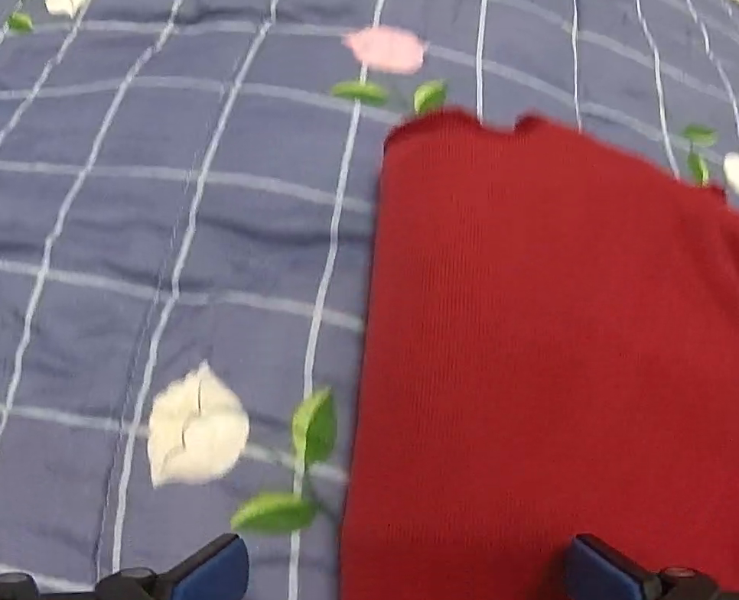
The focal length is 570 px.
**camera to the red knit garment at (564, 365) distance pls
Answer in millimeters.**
184 mm

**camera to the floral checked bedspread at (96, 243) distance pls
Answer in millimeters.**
252 mm

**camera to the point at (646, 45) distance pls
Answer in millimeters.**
373 mm

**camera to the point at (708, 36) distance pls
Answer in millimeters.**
407 mm

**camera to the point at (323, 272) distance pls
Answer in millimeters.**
253 mm

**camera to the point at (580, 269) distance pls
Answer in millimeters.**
205 mm

